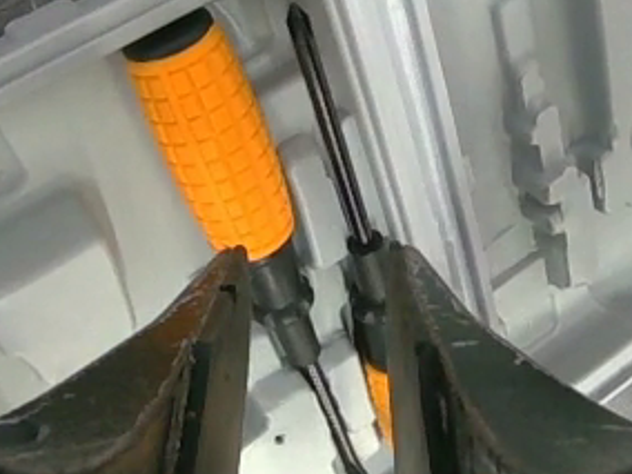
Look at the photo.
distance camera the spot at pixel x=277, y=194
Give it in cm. 18.9 centimetres
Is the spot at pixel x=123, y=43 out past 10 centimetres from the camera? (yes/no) yes
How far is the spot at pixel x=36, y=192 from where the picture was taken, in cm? 18.2 centimetres
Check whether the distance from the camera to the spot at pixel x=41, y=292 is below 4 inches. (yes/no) no
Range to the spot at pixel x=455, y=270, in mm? 228 millimetres
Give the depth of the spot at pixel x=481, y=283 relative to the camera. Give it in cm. 23.4 centimetres
